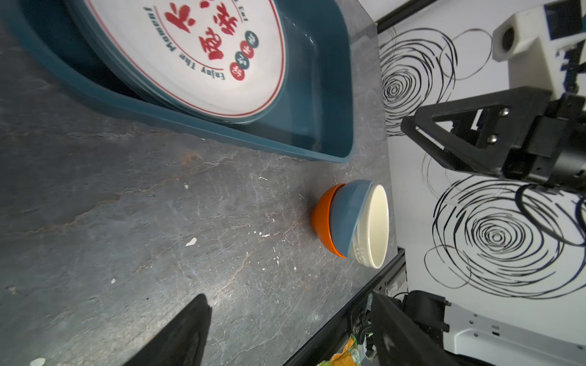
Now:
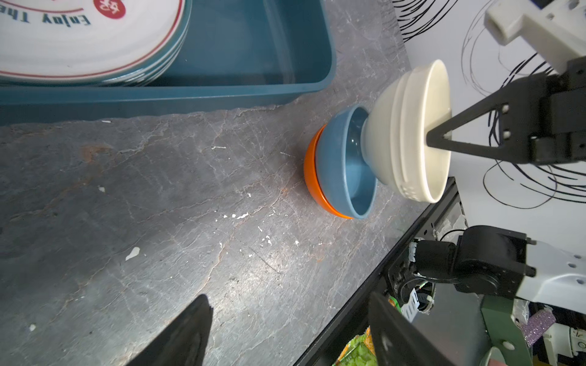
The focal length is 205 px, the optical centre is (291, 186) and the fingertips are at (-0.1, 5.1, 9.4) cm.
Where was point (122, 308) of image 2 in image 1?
[173, 284]
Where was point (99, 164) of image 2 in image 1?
[190, 167]
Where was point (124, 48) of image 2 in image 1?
[240, 102]
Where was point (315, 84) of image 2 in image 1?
[338, 158]
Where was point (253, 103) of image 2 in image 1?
[293, 156]
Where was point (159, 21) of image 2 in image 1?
[262, 91]
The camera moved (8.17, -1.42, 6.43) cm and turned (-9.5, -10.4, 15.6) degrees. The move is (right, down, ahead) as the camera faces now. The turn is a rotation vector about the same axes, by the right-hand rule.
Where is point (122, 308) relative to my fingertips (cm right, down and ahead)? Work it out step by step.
In image 1: (173, 284)
Lens distortion: small
Corrected for the turn = (173, 284) rotated by (9.5, 10.4, -15.6) degrees = (245, 259)
Disparity in x = 245 - 122 = 123 px
Pixels from centre = 245 - 291 = -46 px
Depth = (focal length × move right - pixels from centre × move ahead) / disparity = (205 × 8.17 - (-46) × 6.43) / 123 = (1674.85 - (-295.78)) / 123 = 1970.63 / 123 = 16.0 cm
Right of the camera ≈ -13.2 cm
Down from the camera ≈ 8.9 cm
Offset = (right, down, depth) - fingertips = (-13.2, 8.9, 16.0) - (-0.1, 5.1, 9.4) = (-13.1, 3.8, 6.6) cm
If I closed now, would that point be between the fingertips? no
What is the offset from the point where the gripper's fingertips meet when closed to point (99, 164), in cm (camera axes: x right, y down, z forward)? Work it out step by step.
In image 1: (190, 167)
Lens distortion: small
Corrected for the turn = (190, 167) rotated by (9.5, 10.4, -15.6) degrees = (225, 157)
Disparity in x = 225 - 99 = 126 px
Pixels from centre = 225 - 291 = -66 px
Depth = (focal length × move right - pixels from centre × move ahead) / disparity = (205 × 8.17 - (-66) × 6.43) / 126 = (1674.85 - (-424.38)) / 126 = 2099.23 / 126 = 16.7 cm
Right of the camera = (x - centre x) × depth / focal length = (99 - 291) × 16.7 / 205 = -15.6 cm
Down from the camera = (y - centre y) × depth / focal length = (164 - 186) × 16.7 / 205 = -1.8 cm
Offset = (right, down, depth) - fingertips = (-15.6, -1.8, 16.7) - (-0.1, 5.1, 9.4) = (-15.5, -6.9, 7.3) cm
If I closed now, would that point be between the fingertips? no
